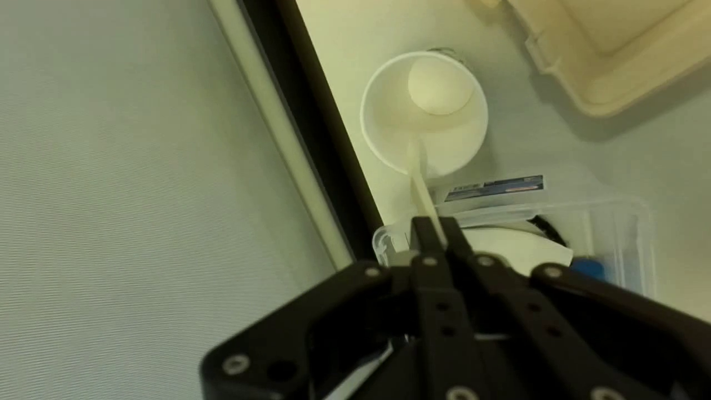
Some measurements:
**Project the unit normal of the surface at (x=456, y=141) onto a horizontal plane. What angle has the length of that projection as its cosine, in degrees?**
About 4°

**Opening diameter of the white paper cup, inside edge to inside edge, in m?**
About 0.08 metres

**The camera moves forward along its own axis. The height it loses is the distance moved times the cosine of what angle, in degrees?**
About 35°

